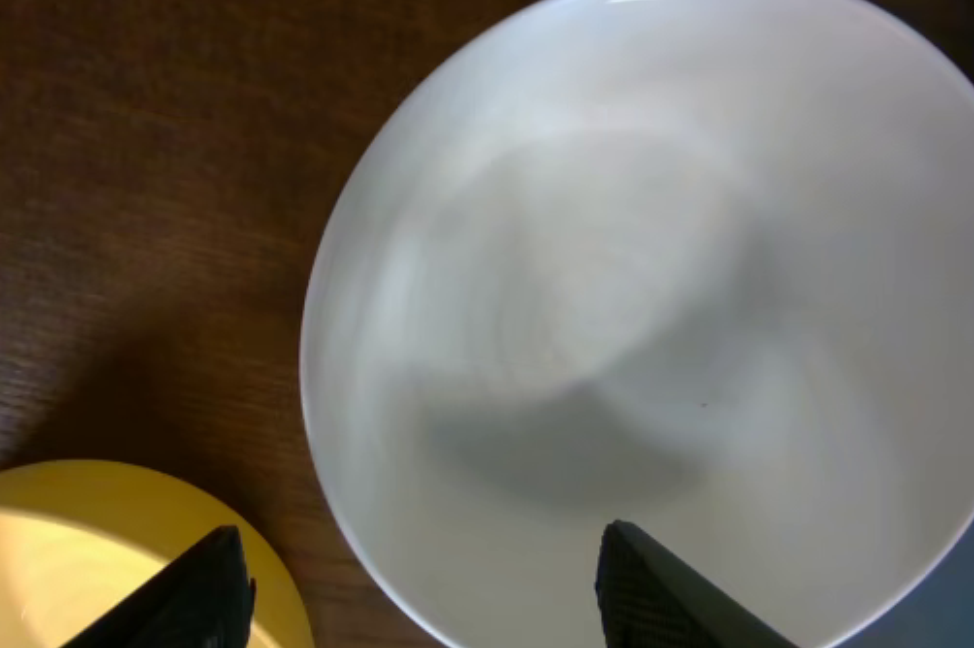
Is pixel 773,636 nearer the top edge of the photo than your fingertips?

No.

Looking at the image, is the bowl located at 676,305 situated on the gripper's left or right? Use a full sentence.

To center on the bowl located at 676,305, the arm must translate right.

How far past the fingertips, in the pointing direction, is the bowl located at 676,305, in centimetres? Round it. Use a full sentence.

The forward distance from the fingertips along the gripper's axis to the bowl located at 676,305 is 6 cm.

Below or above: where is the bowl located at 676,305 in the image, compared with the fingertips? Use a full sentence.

In the image, the bowl located at 676,305 is above the fingertips.

